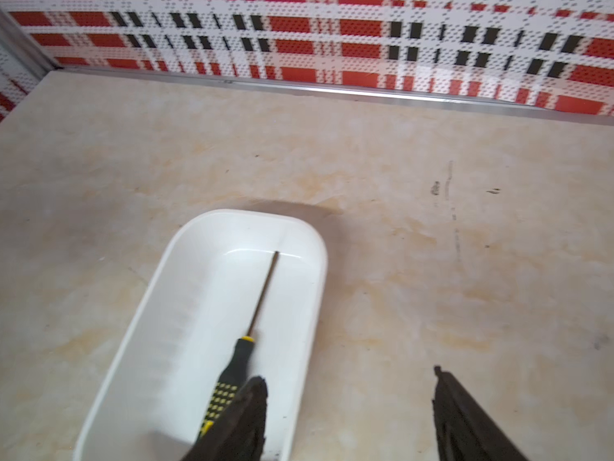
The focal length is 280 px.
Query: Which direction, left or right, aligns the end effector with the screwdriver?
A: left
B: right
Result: A: left
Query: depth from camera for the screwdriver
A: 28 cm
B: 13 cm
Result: A: 28 cm
